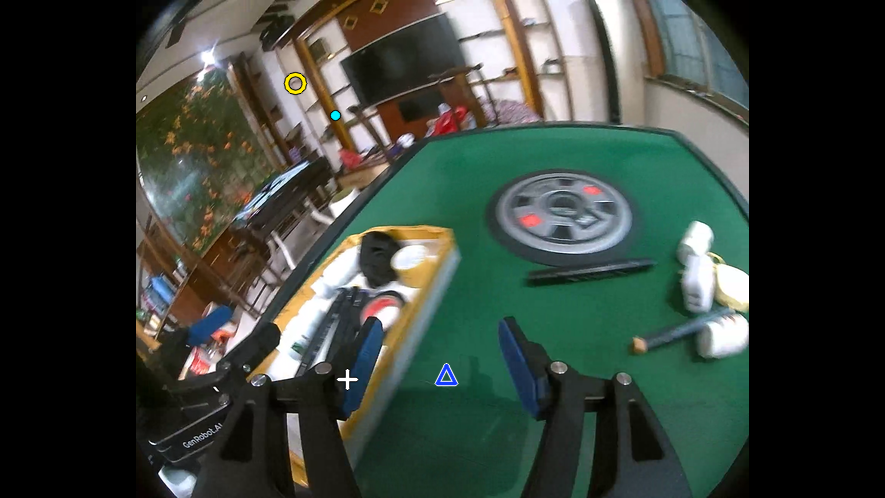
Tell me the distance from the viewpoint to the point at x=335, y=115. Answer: 228.4 cm
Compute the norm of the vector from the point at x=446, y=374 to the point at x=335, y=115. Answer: 307.9 cm
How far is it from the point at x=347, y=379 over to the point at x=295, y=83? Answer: 347.9 cm
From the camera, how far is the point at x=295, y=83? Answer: 194.8 cm
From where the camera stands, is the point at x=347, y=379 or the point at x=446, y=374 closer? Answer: The point at x=347, y=379
